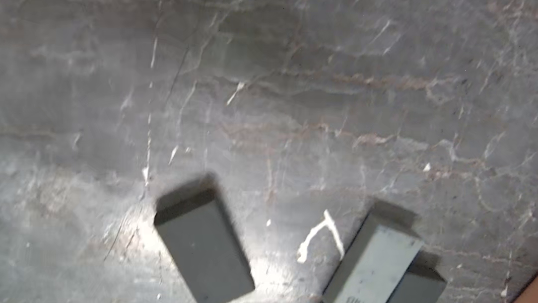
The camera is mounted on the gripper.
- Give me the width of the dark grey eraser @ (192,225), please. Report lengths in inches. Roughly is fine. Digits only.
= 1
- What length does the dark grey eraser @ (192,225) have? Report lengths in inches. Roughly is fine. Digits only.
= 2
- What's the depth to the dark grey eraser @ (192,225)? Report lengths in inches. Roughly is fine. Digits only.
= 5
